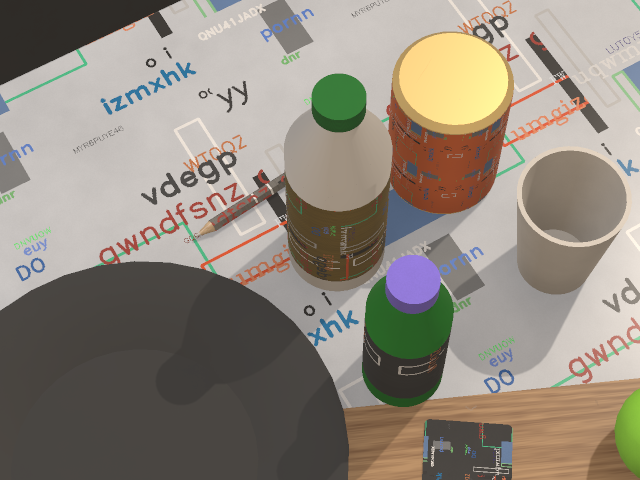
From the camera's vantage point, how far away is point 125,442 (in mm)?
918

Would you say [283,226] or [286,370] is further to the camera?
[283,226]

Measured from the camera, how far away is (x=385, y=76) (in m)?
1.042

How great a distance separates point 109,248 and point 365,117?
0.750ft

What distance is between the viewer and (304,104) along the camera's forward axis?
103.2cm

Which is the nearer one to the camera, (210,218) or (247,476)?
(247,476)

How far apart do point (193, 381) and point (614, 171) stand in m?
0.288

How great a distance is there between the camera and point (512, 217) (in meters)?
0.992

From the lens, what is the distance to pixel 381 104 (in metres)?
1.032

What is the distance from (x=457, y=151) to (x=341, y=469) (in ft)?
0.669

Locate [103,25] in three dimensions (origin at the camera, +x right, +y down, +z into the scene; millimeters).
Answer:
(-174, -172, 1212)

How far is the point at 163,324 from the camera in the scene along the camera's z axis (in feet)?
3.110

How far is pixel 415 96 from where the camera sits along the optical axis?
0.905 meters

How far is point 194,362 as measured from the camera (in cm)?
94.1

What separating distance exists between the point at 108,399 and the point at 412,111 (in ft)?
0.844

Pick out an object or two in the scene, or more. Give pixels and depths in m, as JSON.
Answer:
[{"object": "bottle", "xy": [406, 332], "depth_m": 0.843}]

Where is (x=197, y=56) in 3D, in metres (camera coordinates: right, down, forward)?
(-0.085, -0.128, 1.050)

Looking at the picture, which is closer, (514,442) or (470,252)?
(514,442)
